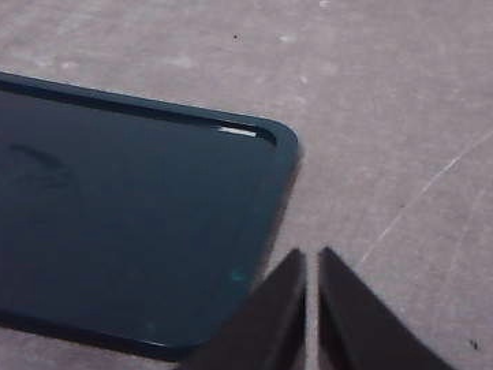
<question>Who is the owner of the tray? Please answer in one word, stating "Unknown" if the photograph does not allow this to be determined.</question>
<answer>Unknown</answer>
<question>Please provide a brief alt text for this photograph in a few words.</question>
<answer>Dark, shallow tray on a mottled grey surface</answer>
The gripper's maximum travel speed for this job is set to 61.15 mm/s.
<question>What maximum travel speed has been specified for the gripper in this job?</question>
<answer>61.15 mm/s</answer>
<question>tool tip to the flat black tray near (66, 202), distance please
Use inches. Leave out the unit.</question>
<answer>8.4</answer>
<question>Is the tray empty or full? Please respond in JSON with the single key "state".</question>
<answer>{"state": "empty"}</answer>
